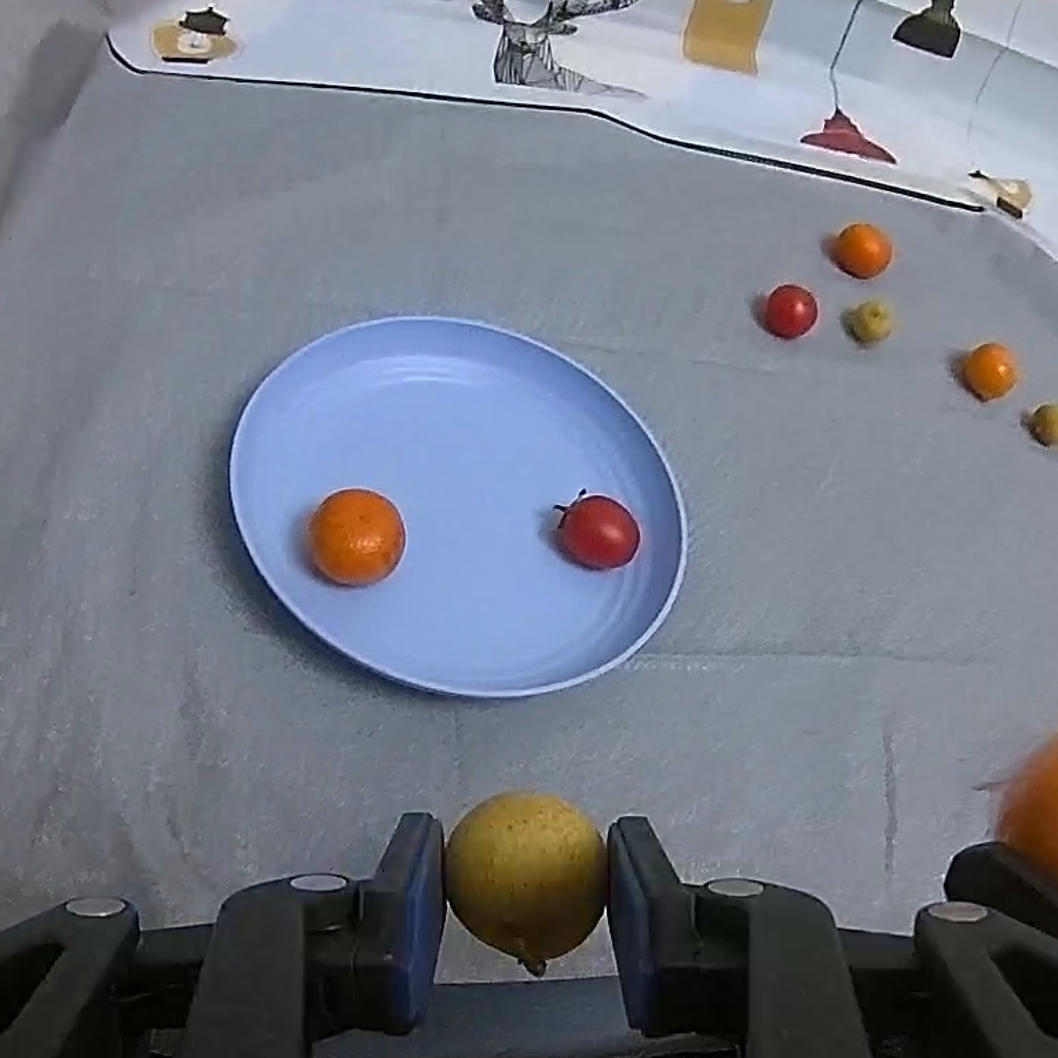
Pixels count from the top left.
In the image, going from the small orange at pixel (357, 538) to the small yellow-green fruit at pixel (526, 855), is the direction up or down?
down
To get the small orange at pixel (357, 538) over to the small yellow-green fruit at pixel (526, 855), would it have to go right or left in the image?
right
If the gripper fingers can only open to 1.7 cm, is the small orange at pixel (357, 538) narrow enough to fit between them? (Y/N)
N
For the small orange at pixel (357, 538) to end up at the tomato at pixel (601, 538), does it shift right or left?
right
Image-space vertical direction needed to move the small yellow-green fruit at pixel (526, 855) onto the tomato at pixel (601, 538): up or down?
up
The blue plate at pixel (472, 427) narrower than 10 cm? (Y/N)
N
